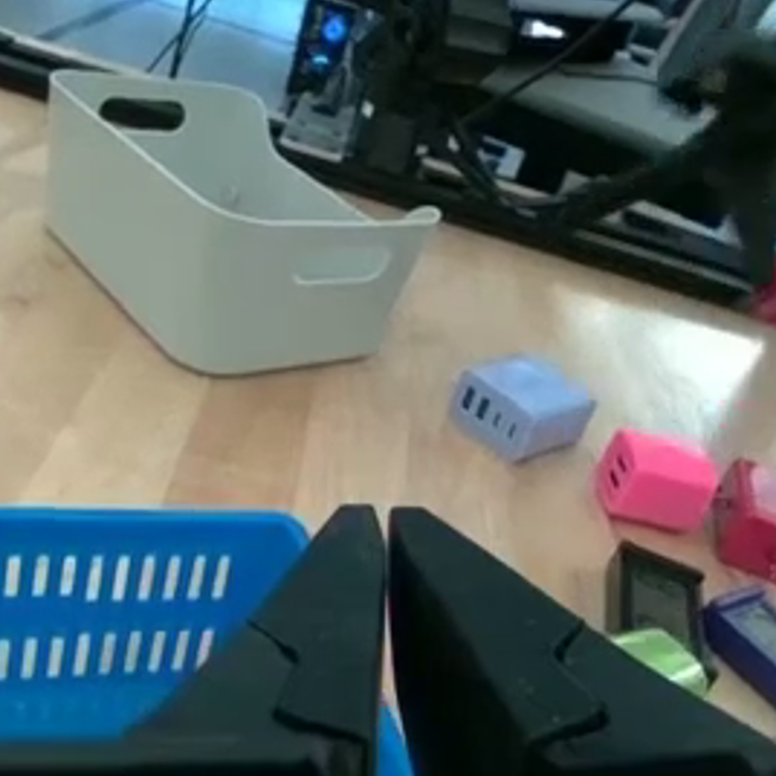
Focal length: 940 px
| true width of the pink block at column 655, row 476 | 2.0 inches |
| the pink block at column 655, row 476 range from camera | 16.1 inches |
